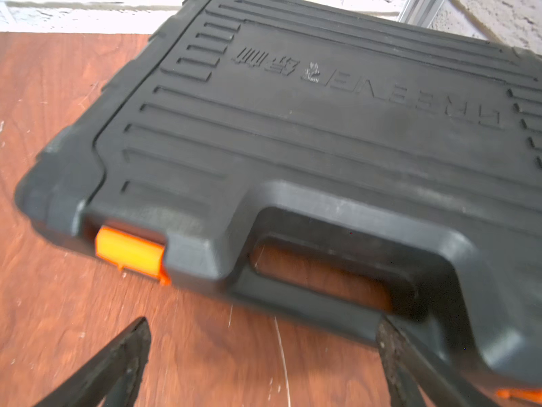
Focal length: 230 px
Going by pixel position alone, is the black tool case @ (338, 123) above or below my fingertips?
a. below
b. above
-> b
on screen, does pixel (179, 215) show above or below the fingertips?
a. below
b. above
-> b
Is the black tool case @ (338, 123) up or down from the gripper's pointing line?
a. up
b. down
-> a
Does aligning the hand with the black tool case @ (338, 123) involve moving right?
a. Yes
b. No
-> a
